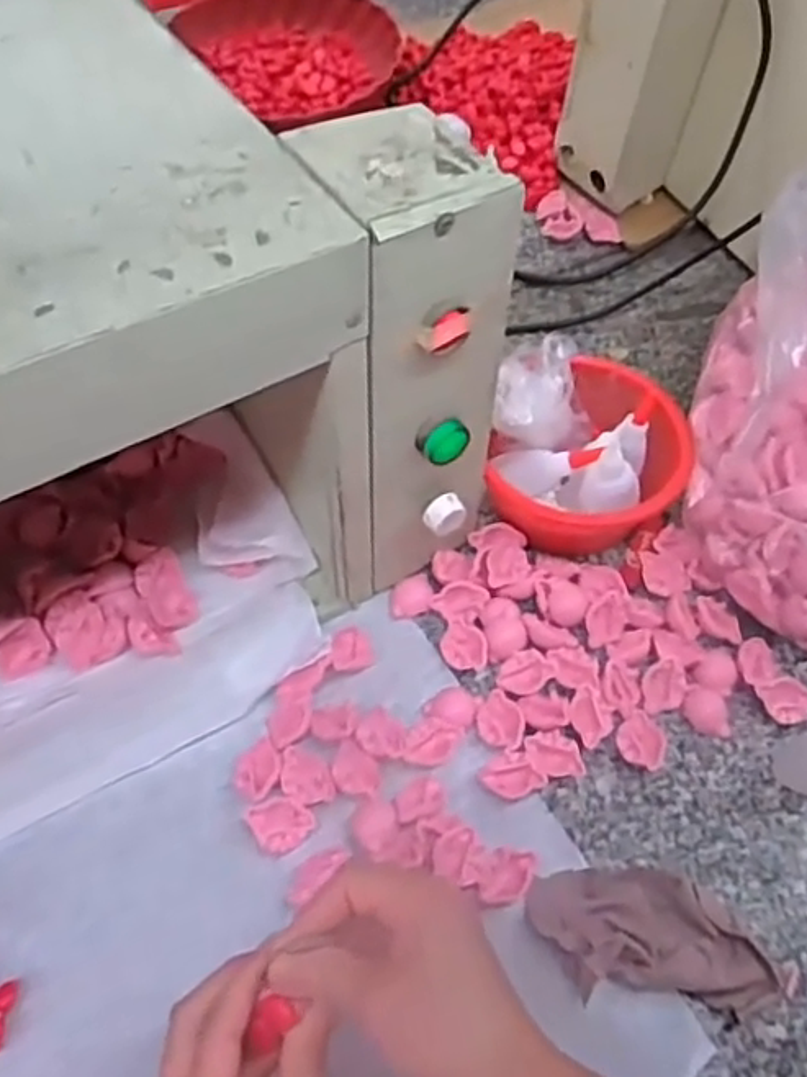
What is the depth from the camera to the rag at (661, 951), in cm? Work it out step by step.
Opposite edges: (541, 935), (790, 967)
Real span parallel to the image plane: about 13.4 cm
Span in pixels = sqrt((790 - 541)^2 + (967 - 935)^2) = 251 px
Focal length: about 920 px
Distance from the camera = focal length * real span / span in pixels = 920 * 13.4 / 251 = 49.1 cm
